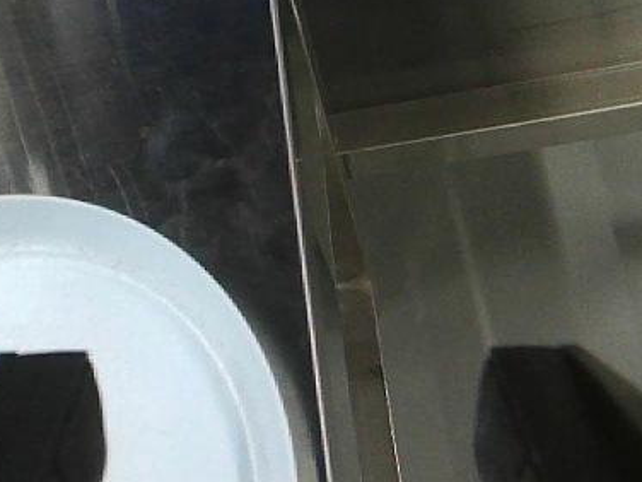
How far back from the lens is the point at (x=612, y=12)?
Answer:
approximately 29.6 inches
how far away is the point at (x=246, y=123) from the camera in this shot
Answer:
approximately 11.0 inches
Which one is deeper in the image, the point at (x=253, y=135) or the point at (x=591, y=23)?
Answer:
the point at (x=591, y=23)
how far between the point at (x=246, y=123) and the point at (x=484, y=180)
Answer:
approximately 34.3 inches
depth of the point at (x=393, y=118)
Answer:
approximately 28.6 inches
